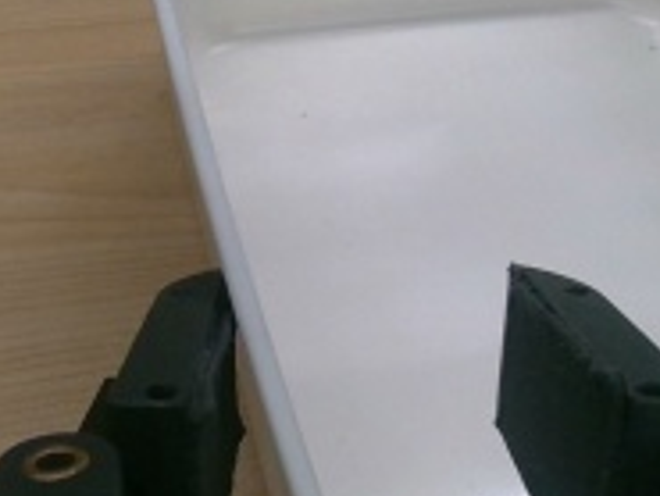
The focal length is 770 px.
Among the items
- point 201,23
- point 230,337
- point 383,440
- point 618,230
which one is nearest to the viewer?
point 230,337

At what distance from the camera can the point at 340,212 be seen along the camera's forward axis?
221 millimetres

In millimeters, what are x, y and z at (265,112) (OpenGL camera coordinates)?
(-20, 42, -241)

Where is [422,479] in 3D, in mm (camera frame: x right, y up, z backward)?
(21, -53, -176)

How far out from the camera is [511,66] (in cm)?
26.7

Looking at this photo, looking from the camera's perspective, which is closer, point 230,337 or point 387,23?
point 230,337

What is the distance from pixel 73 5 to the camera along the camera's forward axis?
260mm

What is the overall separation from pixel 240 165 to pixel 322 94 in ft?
0.131

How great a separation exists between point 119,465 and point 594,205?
0.197 metres

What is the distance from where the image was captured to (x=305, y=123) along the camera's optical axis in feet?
0.788

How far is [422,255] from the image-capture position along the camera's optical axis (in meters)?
0.215

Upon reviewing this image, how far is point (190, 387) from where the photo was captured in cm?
7.3

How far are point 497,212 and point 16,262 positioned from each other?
13.5 centimetres

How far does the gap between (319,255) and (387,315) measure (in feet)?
0.083

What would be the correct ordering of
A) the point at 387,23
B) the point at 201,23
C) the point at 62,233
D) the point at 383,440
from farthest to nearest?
the point at 387,23 → the point at 201,23 → the point at 62,233 → the point at 383,440

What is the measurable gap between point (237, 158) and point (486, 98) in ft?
0.281

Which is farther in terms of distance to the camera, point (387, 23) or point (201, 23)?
point (387, 23)

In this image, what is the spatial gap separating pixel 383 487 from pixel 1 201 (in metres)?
0.127

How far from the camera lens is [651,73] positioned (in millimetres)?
271

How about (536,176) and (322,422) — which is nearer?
(322,422)

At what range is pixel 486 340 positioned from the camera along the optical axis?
201mm

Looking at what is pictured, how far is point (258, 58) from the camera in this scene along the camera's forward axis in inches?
10.01

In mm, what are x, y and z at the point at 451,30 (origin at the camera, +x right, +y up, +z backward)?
(42, 75, -274)
